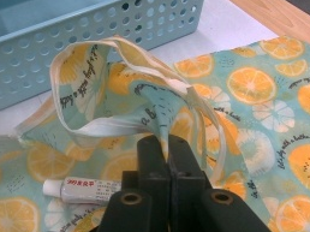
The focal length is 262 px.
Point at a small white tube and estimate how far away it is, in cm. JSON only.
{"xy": [79, 190], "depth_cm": 20.9}
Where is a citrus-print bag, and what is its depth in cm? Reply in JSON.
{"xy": [303, 118], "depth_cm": 25.5}
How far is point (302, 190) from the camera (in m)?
0.218
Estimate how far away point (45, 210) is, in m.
0.220
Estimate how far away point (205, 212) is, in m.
0.068
